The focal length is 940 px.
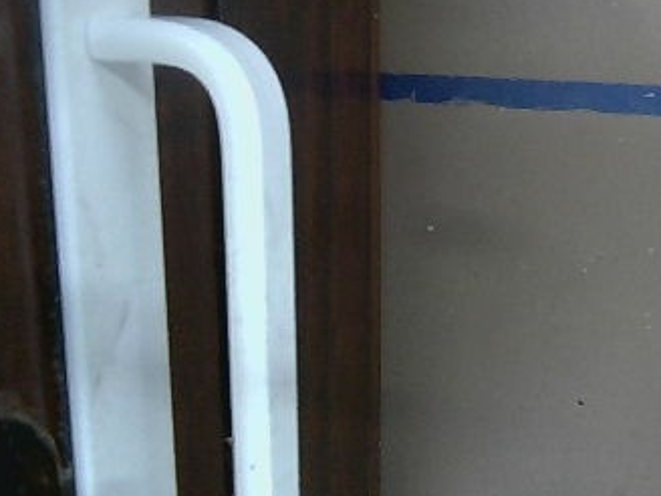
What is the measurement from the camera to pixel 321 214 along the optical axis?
27.4 cm

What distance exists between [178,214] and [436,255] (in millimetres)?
140

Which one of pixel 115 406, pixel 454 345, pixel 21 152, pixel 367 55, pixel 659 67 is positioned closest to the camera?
pixel 21 152

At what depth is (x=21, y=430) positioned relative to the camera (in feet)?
0.534

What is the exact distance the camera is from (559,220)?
303 millimetres

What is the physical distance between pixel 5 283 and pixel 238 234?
37 mm

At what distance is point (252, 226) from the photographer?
158mm

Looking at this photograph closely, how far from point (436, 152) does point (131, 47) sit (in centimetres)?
17.1

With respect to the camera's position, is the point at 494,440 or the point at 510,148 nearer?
the point at 510,148

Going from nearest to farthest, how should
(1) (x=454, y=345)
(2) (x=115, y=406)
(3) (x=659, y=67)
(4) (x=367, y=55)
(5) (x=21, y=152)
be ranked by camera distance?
(5) (x=21, y=152), (2) (x=115, y=406), (3) (x=659, y=67), (4) (x=367, y=55), (1) (x=454, y=345)

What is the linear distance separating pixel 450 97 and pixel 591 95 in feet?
0.153

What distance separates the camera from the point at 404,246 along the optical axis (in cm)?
32.6

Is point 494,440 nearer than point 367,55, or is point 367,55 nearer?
point 367,55

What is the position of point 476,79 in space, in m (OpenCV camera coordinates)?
(0.048, -0.055, 0.302)

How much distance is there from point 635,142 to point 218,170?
0.478 feet

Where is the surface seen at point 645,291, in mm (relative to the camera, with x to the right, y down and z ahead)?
(102, 14, 298)

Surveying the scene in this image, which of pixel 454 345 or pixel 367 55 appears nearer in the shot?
pixel 367 55

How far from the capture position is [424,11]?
303 millimetres

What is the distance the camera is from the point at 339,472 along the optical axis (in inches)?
12.10

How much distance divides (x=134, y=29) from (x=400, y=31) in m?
0.165

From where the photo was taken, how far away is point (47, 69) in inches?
6.10

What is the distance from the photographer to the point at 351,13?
285 millimetres

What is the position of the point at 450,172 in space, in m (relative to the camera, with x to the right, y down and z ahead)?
(0.040, -0.026, 0.313)
